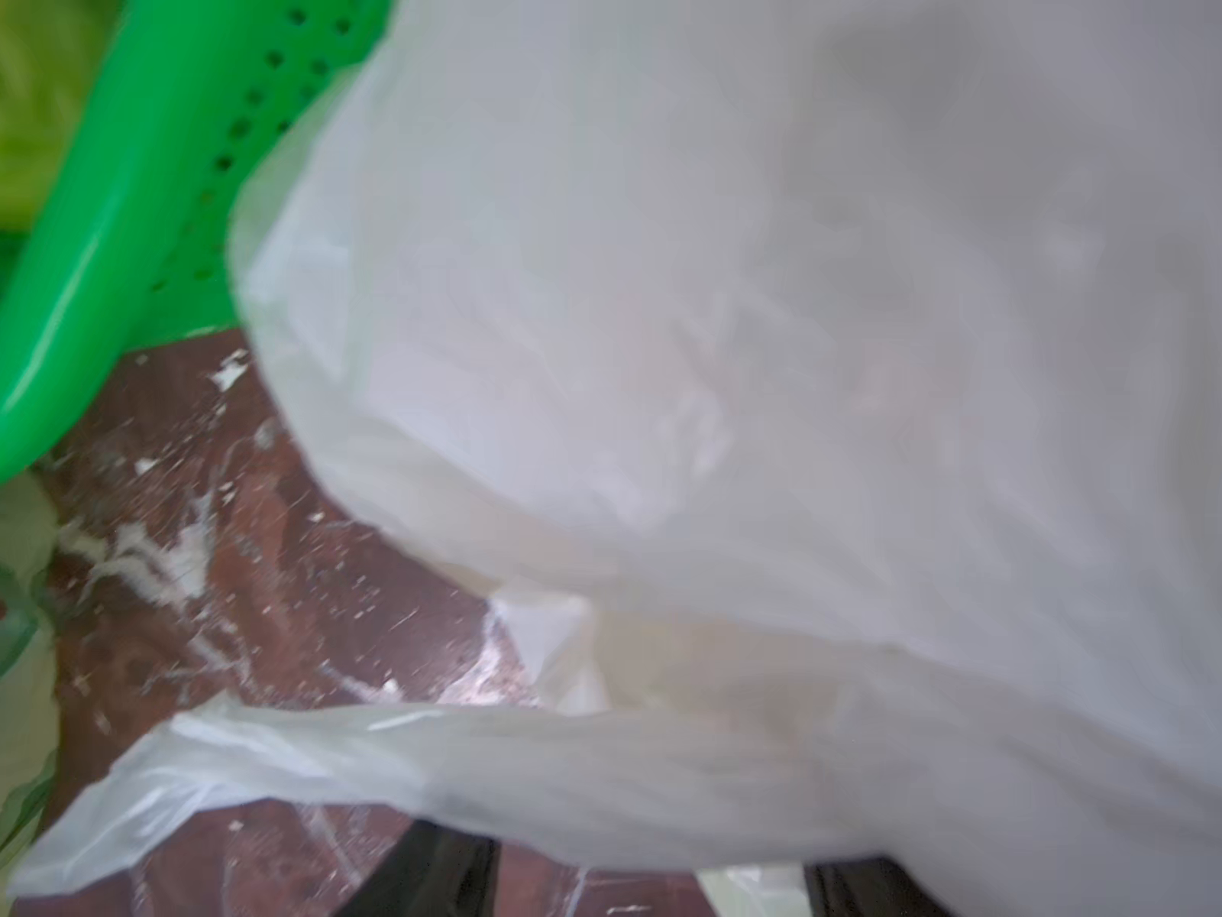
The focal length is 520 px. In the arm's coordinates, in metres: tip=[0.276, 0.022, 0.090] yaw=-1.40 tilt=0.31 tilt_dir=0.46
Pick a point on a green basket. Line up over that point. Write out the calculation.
Green basket: at (113, 281)
Going straight down, the gripper lands at: (675, 574)
Error right in the image ≈ -0.083 m
Error up in the image ≈ 0.078 m
Image right, in the arm's axes = (cos(yaw), sin(yaw)) = (cos(-1.40), sin(-1.40)) = (0.170, -0.985)
Image up, in the arm's axes = (-sin(yaw), cos(yaw)) = (0.985, 0.170)
Move = error right × image right + error up × image up = -0.083 × (0.170, -0.985) + 0.078 × (0.985, 0.170) = (0.063, 0.095) m
Goal = tip + move = (0.276, 0.022) + (0.063, 0.095) = (0.339, 0.117) m
Distance to move = √(0.063² + 0.095²) = 0.114 m
Already lined up (within 0.02 m)? 0.114 ≥ 0.02, so no
